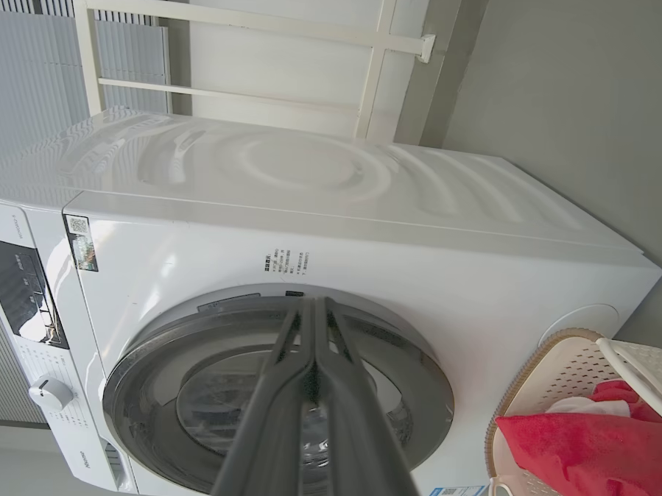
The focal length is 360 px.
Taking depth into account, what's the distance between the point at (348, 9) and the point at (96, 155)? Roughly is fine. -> Roughly 889 millimeters.
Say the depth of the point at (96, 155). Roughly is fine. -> The camera is 453 millimeters from the point at (96, 155).
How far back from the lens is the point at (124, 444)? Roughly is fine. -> Its depth is about 461 millimeters.
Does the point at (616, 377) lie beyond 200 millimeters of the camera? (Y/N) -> Y
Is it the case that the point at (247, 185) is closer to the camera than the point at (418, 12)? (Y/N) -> Y
